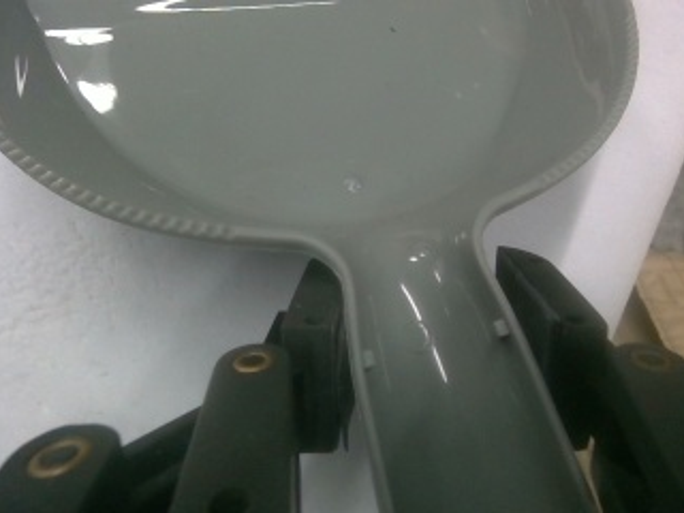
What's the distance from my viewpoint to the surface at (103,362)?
Approximately 12.2 cm.
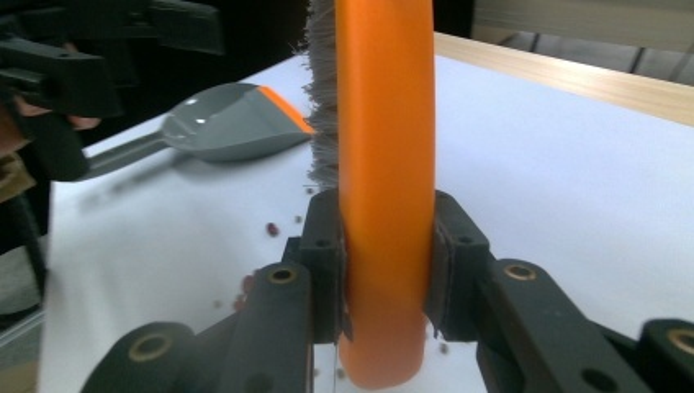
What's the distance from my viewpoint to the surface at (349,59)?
Approximately 7.5 cm.
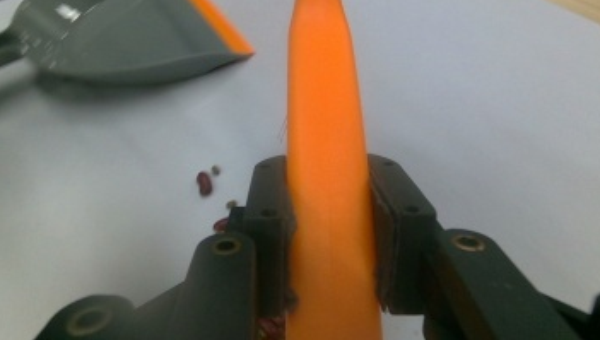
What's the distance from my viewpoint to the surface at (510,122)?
Approximately 23.2 cm.
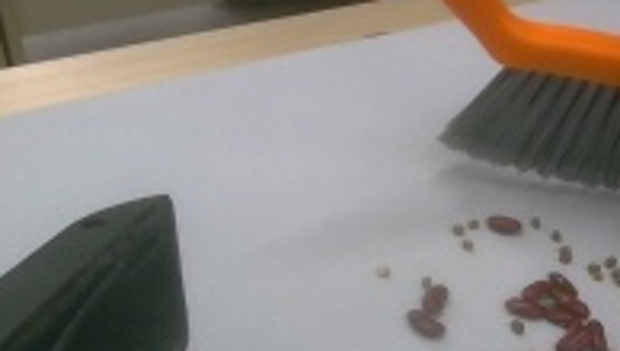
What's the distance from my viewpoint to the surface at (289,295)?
Approximately 28.2 cm.
